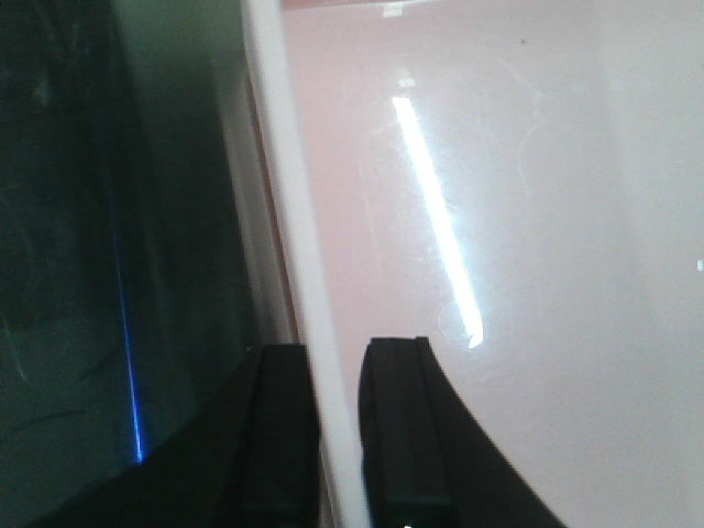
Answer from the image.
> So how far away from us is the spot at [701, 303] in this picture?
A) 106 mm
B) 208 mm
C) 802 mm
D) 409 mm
B
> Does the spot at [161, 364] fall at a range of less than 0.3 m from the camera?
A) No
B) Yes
B
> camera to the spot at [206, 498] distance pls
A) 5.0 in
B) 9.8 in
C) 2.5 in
C
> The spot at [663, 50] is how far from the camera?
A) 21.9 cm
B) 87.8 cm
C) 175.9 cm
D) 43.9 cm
A
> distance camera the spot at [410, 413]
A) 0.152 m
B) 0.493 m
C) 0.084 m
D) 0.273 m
C
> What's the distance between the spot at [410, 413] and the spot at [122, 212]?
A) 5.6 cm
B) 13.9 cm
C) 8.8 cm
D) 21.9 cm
B
